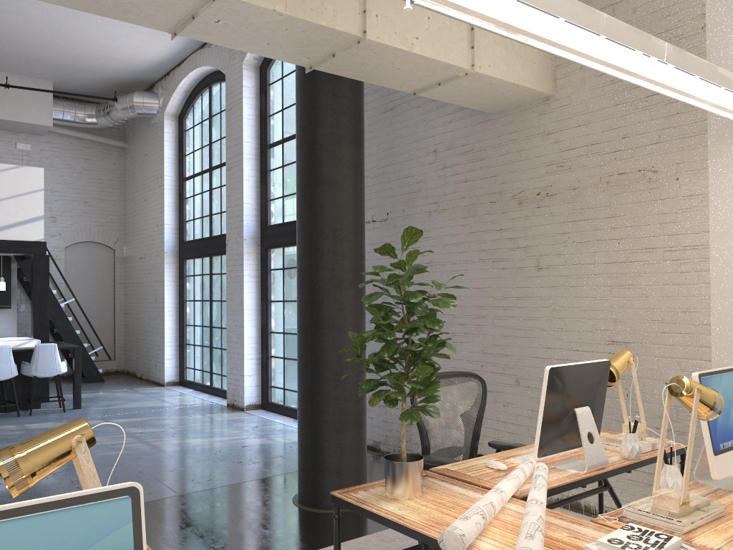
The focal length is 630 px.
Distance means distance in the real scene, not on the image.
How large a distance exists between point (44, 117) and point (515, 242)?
968 cm

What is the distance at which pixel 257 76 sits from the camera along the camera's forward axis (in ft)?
28.8

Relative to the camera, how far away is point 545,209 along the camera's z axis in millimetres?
4711

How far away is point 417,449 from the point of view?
582 centimetres

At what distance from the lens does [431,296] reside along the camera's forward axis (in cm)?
260

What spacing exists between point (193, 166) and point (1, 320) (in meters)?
4.38

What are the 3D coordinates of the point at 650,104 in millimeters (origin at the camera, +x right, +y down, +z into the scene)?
(1819, -1157, 4069)

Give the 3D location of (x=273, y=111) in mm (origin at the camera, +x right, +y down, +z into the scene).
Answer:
(-1272, -2360, 8641)

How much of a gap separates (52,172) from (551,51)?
11.9 meters

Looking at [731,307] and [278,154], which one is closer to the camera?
[731,307]

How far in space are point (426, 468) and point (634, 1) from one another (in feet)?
10.7

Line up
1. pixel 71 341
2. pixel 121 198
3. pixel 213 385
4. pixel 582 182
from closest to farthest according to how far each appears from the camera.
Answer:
pixel 582 182 → pixel 213 385 → pixel 71 341 → pixel 121 198

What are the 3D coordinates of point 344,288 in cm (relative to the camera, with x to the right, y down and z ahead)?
(-16, 3, 464)

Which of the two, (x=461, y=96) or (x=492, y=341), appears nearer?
(x=461, y=96)

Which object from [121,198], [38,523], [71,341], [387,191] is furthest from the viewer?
[121,198]

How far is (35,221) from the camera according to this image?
371 inches

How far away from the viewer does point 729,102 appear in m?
2.95

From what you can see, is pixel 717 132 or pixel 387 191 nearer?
pixel 717 132

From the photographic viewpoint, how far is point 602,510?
3717 mm

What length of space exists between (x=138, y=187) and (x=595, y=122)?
9803mm

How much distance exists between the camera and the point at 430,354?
251cm

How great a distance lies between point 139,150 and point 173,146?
1.36 meters

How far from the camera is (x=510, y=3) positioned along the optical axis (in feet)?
6.57
